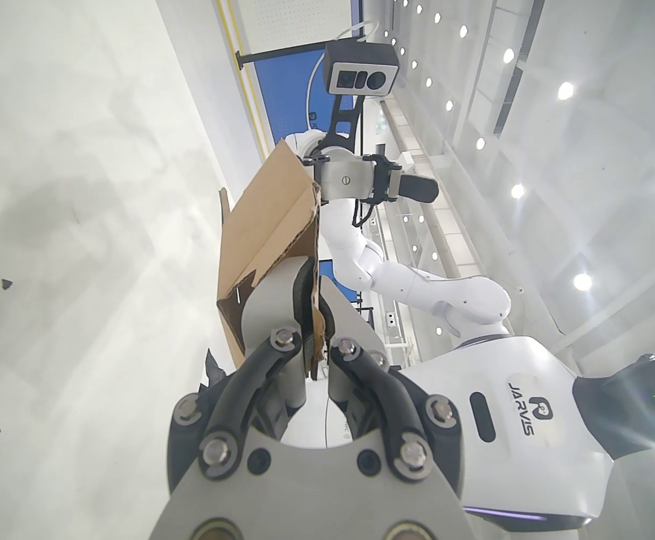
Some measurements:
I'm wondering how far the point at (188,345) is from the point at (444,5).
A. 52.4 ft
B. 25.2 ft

B

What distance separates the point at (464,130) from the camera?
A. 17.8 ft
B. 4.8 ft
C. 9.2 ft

A

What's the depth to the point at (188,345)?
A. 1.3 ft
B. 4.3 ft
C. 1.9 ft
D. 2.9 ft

A

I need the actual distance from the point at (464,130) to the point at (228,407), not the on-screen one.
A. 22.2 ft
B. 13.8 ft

A

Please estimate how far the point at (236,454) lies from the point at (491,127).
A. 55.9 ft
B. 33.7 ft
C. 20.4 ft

C

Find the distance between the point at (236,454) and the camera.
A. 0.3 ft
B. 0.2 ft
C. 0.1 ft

B

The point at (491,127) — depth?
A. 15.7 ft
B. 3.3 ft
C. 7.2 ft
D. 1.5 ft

A

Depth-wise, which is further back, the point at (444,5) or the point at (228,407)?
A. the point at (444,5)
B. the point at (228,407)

A

